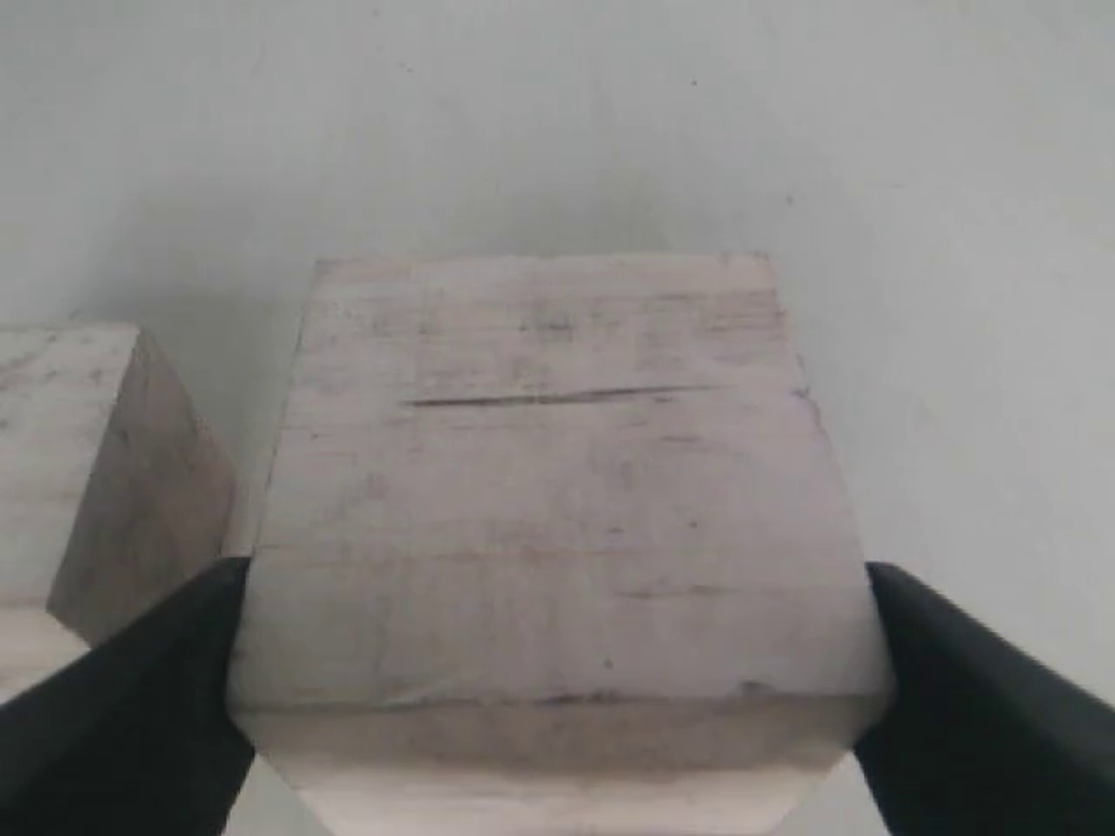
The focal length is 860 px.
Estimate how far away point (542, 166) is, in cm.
28.5
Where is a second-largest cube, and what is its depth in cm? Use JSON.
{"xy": [87, 453], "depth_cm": 14.6}
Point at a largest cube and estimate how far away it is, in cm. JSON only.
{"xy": [558, 505], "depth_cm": 11.0}
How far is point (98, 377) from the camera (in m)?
0.156
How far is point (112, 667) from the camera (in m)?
0.086
